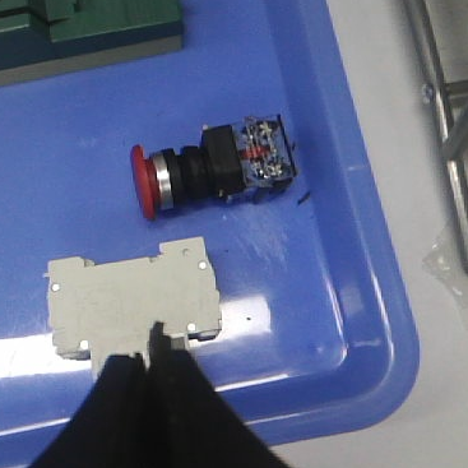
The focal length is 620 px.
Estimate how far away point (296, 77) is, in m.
0.321
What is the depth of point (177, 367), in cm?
10.7
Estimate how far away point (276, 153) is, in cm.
29.7
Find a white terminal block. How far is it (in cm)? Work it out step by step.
Position in the image: (105, 307)
Endpoints: (50, 321), (218, 294)
Apparent size = √((218 − 50)² + (321 − 294)²) = 170 px
Actual size ≈ 7.6 cm
Depth = focal length × actual size ÷ apparent size = 620 × 7.6 ÷ 170 = 27.7 cm
